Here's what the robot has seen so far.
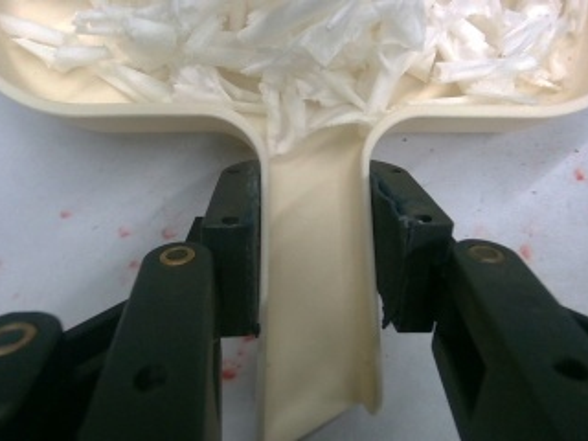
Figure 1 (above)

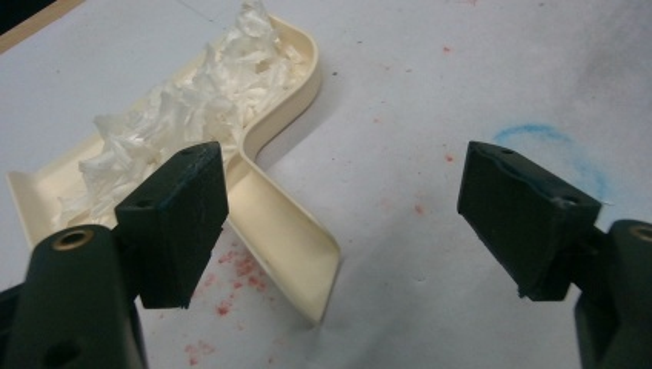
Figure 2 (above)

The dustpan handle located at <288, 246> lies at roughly 147 millimetres from the camera.
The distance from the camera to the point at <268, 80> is 181 millimetres.
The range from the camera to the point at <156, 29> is 260 millimetres.
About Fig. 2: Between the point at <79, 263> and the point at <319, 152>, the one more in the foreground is the point at <79, 263>.
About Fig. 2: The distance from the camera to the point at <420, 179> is 149 millimetres.
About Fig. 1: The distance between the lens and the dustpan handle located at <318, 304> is 96 millimetres.
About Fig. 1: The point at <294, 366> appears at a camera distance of 94 millimetres.
